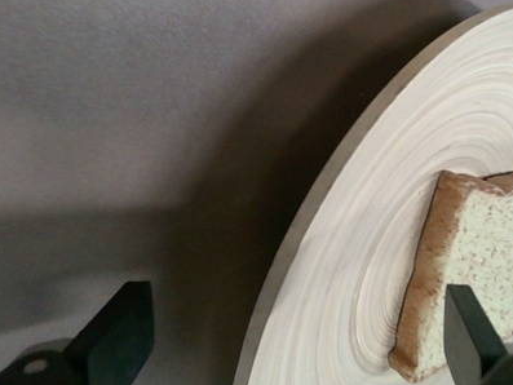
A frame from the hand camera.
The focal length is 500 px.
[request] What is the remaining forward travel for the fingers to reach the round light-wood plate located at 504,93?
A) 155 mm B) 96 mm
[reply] B
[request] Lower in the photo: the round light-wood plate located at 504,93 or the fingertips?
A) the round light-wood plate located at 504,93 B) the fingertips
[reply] B
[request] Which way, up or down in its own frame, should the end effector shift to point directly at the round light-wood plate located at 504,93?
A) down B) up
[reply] B
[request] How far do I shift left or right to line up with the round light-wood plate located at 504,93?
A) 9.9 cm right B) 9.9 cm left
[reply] A
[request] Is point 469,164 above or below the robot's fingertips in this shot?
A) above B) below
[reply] A
